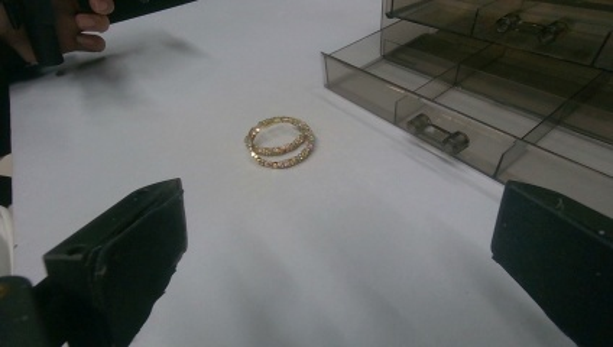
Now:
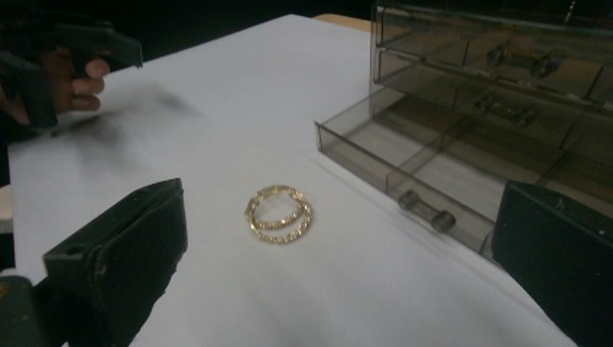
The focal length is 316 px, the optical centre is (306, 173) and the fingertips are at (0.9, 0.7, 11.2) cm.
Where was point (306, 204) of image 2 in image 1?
[308, 133]
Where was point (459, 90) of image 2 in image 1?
[480, 11]
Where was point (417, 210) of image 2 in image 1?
[427, 132]
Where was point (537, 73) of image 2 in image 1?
out of view
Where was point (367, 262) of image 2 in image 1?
[371, 185]
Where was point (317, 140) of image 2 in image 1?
[323, 76]
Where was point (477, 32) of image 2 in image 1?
out of view
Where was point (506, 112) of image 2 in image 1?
[532, 27]
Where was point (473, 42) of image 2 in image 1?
out of view
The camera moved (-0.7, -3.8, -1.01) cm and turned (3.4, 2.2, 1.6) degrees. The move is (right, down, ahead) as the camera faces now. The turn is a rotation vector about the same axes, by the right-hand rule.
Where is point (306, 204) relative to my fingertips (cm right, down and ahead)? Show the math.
Same point in image 1: (308, 133)
Lens distortion: small
With the camera's turn undone = (308, 133) rotated by (-3.4, -2.2, -1.6) degrees = (295, 152)
Shift in y = 152 − 204 = -52 px
Pixels from centre = 152 − 173 = -21 px
Depth = (focal length × move down − pixels from centre × move ahead) ÷ shift = (316 × (-3.8) − (-21) × (-1.01)) ÷ (-52) = (-1200.8 − 21.21) ÷ (-52) = -1222.01 ÷ (-52) = 23.5 cm
Right of the camera = (x − centre x) × depth ÷ focal length = (306 − 306) × 23.5 ÷ 316 = 0.0 cm
Down from the camera = (y − centre y) × depth ÷ focal length = (204 − 173) × 23.5 ÷ 316 = 2.3 cm
Offset = (right, down, depth) − fingertips = (0.0, 2.3, 23.5) − (0.9, 0.7, 11.2) = (-0.9, 1.6, 12.3) cm
If I closed now, would that point be between the fingertips? no
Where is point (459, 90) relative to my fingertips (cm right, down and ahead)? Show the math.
Same point in image 1: (480, 11)
Lens distortion: small
With the camera's turn undone = (480, 11) rotated by (-3.4, -2.2, -1.6) degrees = (456, 33)
Shift in y = 33 − 90 = -57 px
Pixels from centre = 33 − 173 = -140 px
Depth = (focal length × move down − pixels from centre × move ahead) ÷ shift = (316 × (-3.8) − (-140) × (-1.01)) ÷ (-57) = (-1200.8 − 141.4) ÷ (-57) = -1342.2 ÷ (-57) = 23.5 cm
Right of the camera = (x − centre x) × depth ÷ focal length = (459 − 306) × 23.5 ÷ 316 = 11.4 cm
Down from the camera = (y − centre y) × depth ÷ focal length = (90 − 173) × 23.5 ÷ 316 = -6.2 cm
Offset = (right, down, depth) − fingertips = (11.4, -6.2, 23.5) − (0.9, 0.7, 11.2) = (10.5, -6.9, 12.3) cm
If I closed now, would that point be between the fingertips? no
